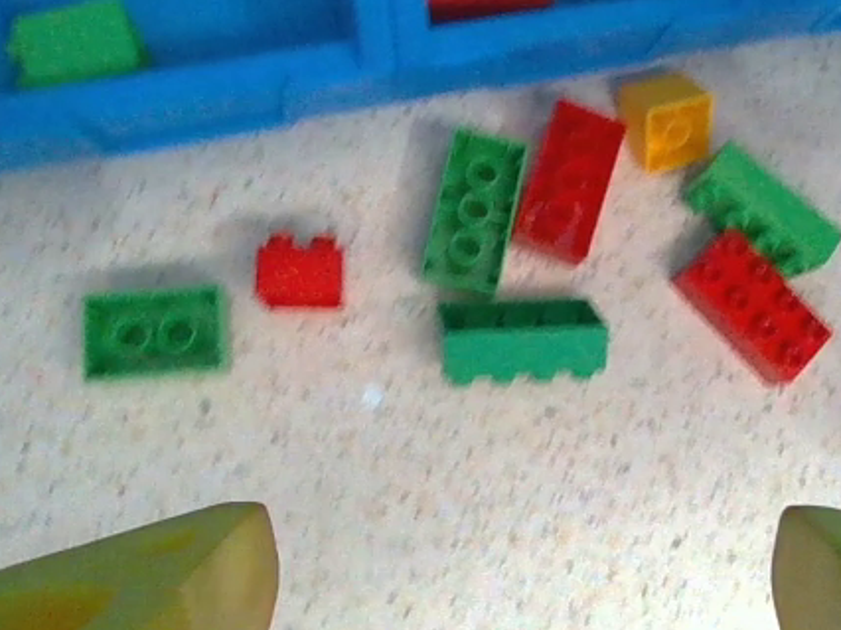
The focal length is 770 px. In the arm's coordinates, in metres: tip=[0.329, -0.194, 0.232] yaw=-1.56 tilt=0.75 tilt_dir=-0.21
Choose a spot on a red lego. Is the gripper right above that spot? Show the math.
Red lego: pixel (571, 176)
Where the gripper would land: (410, 488)
Offset right in the picture ≈ 0.060 m
Offset up in the picture ≈ 0.126 m
Picture right, in the arm's axes = (cos(yaw), sin(yaw)) = (cos(-1.56), sin(-1.56)) = (0.011, -1.000)
Picture up, in the arm's axes = (-sin(yaw), cos(yaw)) = (1.000, 0.011)
Move = offset right * picture right + offset up * picture up = 0.060 * (0.011, -1.000) + 0.126 * (1.000, 0.011) = (0.127, -0.059) m
New position = tip + move = (0.329, -0.194) + (0.127, -0.059) = (0.456, -0.253) m
Length of the move = sqrt(0.127^2 + (-0.059)^2) = 0.140 m
Lined up (within 0.02 m)? 0.140 >= 0.02, so no
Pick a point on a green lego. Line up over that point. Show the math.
Green lego: pixel (737, 194)
Where the gripper would land: (410, 488)
Offset right in the picture ≈ 0.128 m
Offset up in the picture ≈ 0.119 m
Picture right, in the arm's axes = (cos(yaw), sin(yaw)) = (cos(-1.56), sin(-1.56)) = (0.011, -1.000)
Picture up, in the arm's axes = (-sin(yaw), cos(yaw)) = (1.000, 0.011)
Move = offset right * picture right + offset up * picture up = 0.128 * (0.011, -1.000) + 0.119 * (1.000, 0.011) = (0.120, -0.127) m
New position = tip + move = (0.329, -0.194) + (0.120, -0.127) = (0.449, -0.321) m
Length of the move = sqrt(0.120^2 + (-0.127)^2) = 0.175 m
Lined up before moving (within 0.02 m)? 0.175 >= 0.02, so no
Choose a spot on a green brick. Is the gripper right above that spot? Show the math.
Green brick: pixel (141, 332)
Where the gripper would land: (410, 488)
Offset right in the picture ≈ -0.102 m
Offset up in the picture ≈ 0.055 m
Picture right, in the arm's axes = (cos(yaw), sin(yaw)) = (cos(-1.56), sin(-1.56)) = (0.011, -1.000)
Picture up, in the arm's axes = (-sin(yaw), cos(yaw)) = (1.000, 0.011)
Move = offset right * picture right + offset up * picture up = -0.102 * (0.011, -1.000) + 0.055 * (1.000, 0.011) = (0.054, 0.103) m
New position = tip + move = (0.329, -0.194) + (0.054, 0.103) = (0.383, -0.091) m
Length of the move = sqrt(0.054^2 + 0.103^2) = 0.116 m
Lined up (within 0.02 m)? 0.116 >= 0.02, so no
